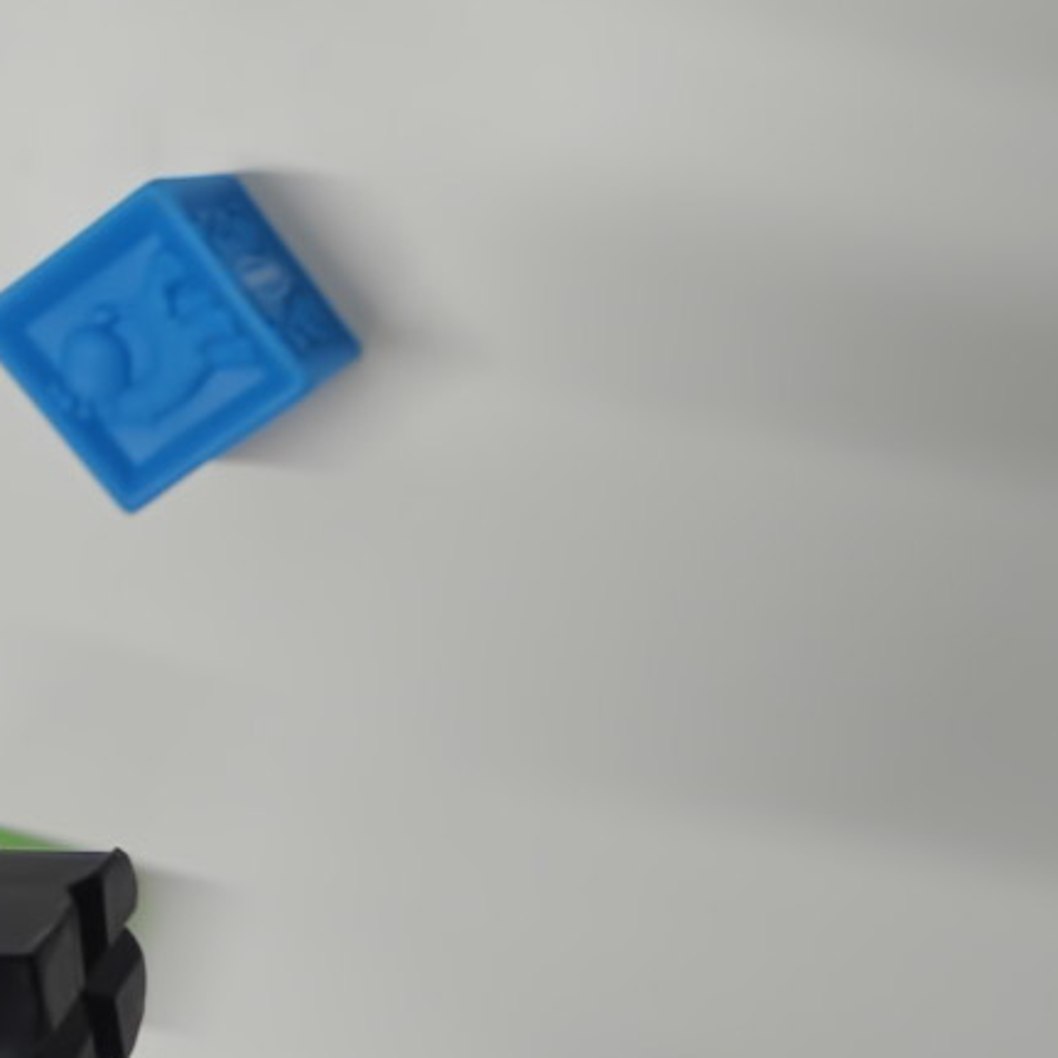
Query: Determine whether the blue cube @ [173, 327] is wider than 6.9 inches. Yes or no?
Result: No.
